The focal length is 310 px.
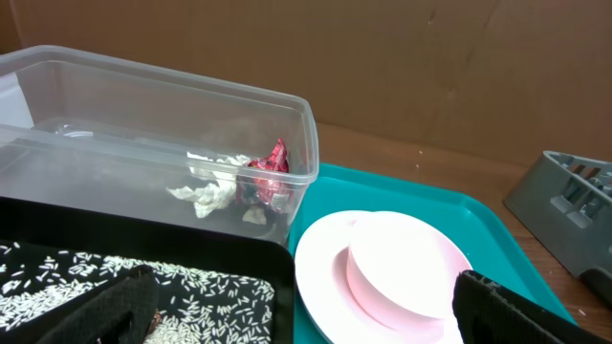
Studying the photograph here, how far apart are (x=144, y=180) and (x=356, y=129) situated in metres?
0.456

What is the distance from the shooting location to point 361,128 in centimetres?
63.7

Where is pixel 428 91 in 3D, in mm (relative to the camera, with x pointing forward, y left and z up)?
(597, -234, 158)

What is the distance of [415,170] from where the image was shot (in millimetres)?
554

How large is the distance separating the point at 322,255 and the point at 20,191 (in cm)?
28.3

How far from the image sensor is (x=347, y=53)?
556 millimetres

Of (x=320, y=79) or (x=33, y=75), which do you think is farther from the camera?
(x=320, y=79)

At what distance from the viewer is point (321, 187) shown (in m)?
0.428

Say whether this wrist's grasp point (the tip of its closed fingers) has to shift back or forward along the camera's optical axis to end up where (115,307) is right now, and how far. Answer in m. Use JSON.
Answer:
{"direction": "back", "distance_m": 0.020}

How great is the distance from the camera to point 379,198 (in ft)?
1.451

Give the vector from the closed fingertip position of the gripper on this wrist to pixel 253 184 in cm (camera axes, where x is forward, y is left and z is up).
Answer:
(15.8, 4.3, 2.4)

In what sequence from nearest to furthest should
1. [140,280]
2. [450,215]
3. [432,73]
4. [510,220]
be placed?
[140,280], [450,215], [510,220], [432,73]

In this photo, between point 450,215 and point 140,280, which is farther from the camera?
point 450,215

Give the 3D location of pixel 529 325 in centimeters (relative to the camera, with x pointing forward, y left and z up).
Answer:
(6.4, -4.7, -3.2)

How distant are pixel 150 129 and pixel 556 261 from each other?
1.890 ft

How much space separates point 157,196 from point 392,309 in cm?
22.3

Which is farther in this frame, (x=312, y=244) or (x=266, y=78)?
(x=266, y=78)

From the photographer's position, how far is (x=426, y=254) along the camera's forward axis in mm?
306

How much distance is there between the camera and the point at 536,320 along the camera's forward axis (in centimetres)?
6.4

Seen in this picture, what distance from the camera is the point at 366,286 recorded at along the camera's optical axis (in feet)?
0.868

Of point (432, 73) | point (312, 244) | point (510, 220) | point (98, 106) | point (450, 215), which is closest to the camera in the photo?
point (312, 244)

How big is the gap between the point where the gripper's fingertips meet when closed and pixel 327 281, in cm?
19.9

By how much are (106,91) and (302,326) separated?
0.349 m

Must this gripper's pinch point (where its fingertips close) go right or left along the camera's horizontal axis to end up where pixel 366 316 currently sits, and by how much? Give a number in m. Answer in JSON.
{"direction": "right", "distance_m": 0.052}

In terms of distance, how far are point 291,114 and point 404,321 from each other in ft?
0.862

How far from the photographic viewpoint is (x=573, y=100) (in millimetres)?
612

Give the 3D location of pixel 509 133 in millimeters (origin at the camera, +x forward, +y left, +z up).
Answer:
(649, -425, 84)
